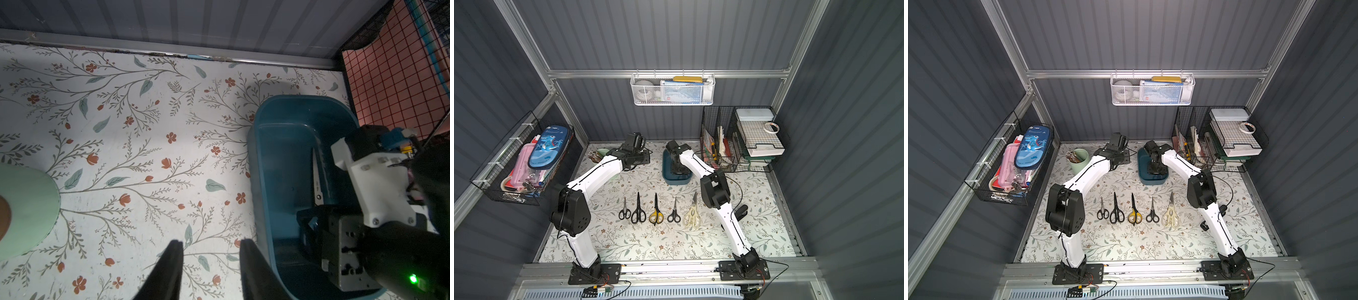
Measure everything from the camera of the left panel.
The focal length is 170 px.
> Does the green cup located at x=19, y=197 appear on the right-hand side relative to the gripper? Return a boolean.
False
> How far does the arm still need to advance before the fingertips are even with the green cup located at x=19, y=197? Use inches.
Roughly 3.0 inches.
